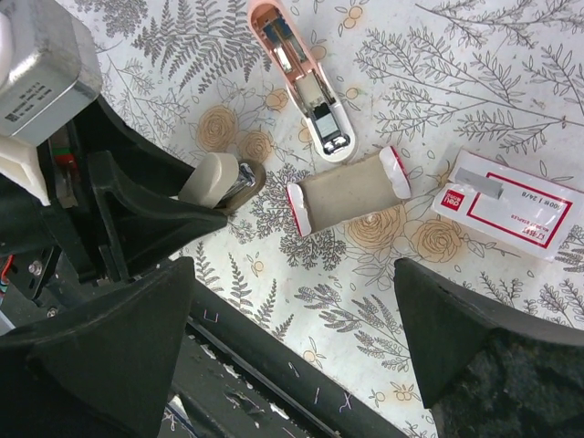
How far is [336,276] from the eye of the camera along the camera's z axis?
0.242 m

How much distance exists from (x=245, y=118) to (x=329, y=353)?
185mm

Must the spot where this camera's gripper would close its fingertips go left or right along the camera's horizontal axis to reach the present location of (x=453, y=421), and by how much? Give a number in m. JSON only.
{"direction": "right", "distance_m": 0.043}

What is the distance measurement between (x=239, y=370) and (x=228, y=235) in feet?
0.338

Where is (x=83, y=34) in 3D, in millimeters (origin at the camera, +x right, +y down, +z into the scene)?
(-81, -72, 135)

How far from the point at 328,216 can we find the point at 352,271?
0.041 meters

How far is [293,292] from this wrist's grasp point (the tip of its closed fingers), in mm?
109

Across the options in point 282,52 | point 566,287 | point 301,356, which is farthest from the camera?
point 301,356

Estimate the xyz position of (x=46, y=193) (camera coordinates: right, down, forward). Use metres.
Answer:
(-0.109, -0.013, 0.155)

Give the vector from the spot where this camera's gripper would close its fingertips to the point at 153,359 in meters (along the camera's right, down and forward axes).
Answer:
(-0.042, 0.023, -0.041)

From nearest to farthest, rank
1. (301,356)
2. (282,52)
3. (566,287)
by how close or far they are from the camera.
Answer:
(566,287) → (282,52) → (301,356)

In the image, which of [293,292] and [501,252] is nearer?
[501,252]

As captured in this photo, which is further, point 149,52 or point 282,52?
point 149,52

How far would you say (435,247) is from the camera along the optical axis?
0.716 feet

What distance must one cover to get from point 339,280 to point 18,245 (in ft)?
0.601

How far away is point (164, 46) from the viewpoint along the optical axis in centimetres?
31.8

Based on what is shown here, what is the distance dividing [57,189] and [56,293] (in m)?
0.245

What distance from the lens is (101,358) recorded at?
80mm

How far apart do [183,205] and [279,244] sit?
7.3 cm

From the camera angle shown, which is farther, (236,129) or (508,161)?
(236,129)

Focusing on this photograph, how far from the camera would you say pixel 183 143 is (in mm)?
301

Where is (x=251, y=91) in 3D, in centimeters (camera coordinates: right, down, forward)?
(-3.4, -10.3, 27.8)

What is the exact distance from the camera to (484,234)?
20.8 cm

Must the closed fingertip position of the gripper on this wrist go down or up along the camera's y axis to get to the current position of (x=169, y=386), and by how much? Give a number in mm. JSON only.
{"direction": "down", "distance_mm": 37}

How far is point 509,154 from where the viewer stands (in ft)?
0.675

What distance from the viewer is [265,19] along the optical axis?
0.662ft

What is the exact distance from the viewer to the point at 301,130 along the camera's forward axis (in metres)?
0.259
